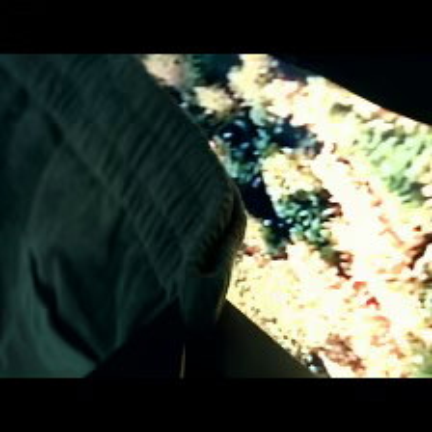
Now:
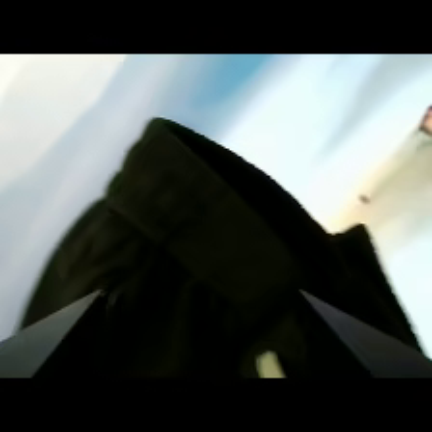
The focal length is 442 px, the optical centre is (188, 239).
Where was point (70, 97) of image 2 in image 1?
out of view
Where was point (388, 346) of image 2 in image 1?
on the gripper
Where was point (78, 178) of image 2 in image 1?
out of view
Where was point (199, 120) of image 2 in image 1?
out of view
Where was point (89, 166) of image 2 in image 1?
out of view
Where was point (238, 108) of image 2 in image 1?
out of view
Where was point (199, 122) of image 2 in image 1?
out of view
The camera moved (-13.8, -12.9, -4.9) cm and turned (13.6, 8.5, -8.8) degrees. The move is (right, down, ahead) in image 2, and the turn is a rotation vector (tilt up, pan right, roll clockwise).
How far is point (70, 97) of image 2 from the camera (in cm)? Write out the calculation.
Same point in image 1: out of view, so can't triangulate
Depth ≈ 46.9 cm
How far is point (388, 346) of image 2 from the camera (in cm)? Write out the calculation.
Same point in image 1: it moves with the camera, so can't triangulate
Depth ≈ 13.9 cm
